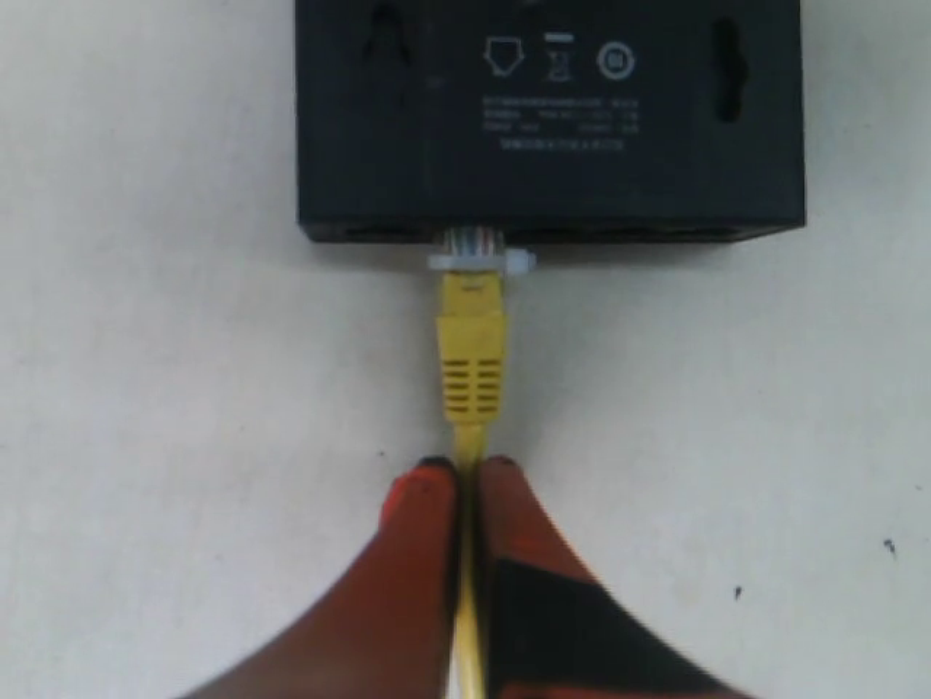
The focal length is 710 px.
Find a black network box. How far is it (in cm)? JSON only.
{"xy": [541, 120], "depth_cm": 11.6}
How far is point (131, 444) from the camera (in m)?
0.124
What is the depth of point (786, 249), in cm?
14.1
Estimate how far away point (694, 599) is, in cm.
13.7
